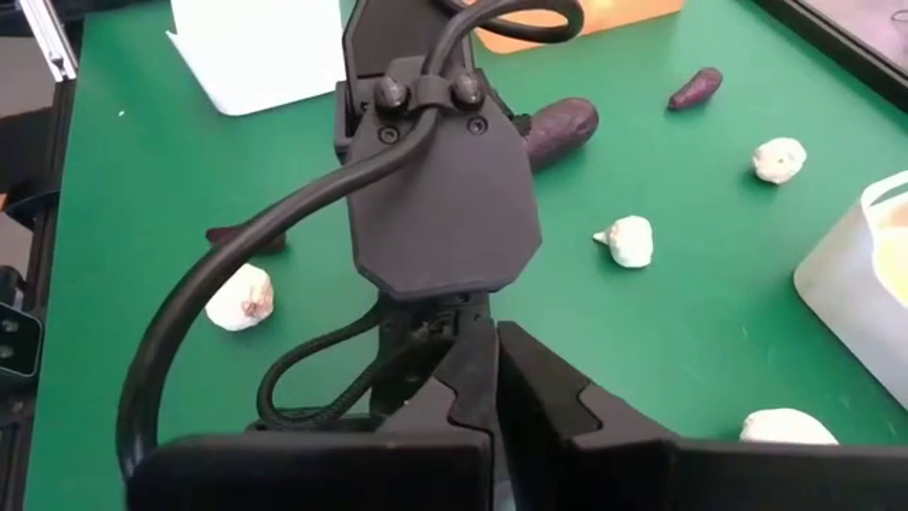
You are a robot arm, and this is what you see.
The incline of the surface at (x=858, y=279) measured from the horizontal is 88 degrees.
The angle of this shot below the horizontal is 57 degrees.
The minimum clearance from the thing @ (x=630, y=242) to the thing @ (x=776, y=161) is 0.124 metres.
